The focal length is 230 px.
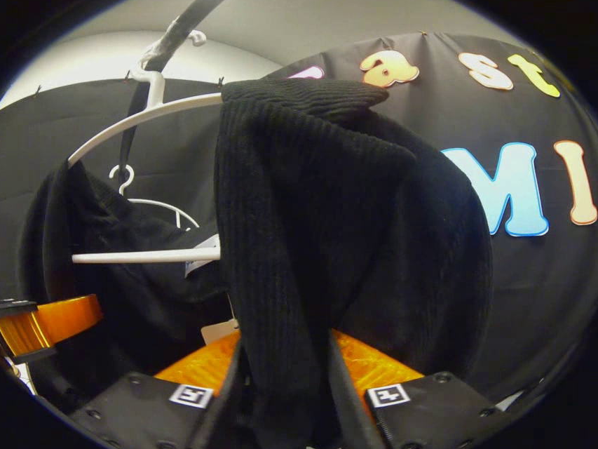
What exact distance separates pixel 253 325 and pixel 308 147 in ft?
0.30

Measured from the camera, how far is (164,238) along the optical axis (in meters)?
0.17

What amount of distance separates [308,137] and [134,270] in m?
0.19

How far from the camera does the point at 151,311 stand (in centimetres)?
15.2

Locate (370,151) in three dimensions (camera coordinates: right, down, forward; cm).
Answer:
(3.3, -3.8, 9.4)

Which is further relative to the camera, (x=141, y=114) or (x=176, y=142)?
(x=176, y=142)

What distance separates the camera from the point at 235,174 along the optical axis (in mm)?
86

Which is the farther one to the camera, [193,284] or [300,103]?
[193,284]

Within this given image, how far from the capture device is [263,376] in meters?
0.09

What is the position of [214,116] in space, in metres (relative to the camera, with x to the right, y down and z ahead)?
(-0.462, -0.701, 1.061)

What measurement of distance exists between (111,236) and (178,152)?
3.079 feet

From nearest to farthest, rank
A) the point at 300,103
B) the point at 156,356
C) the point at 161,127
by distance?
1. the point at 300,103
2. the point at 156,356
3. the point at 161,127

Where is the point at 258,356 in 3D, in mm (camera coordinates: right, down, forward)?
(-19, 71, 89)

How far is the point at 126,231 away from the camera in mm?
155

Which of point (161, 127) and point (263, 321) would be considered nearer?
point (263, 321)

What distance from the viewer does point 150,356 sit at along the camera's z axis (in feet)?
0.46

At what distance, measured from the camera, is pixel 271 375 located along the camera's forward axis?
0.09 meters

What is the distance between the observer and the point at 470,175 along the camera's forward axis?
1.567 feet

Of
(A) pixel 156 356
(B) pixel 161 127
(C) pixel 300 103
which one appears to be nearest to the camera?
(C) pixel 300 103

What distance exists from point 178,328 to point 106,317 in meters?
0.07

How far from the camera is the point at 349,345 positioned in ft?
0.34

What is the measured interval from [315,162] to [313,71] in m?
1.05

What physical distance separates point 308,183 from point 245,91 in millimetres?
58
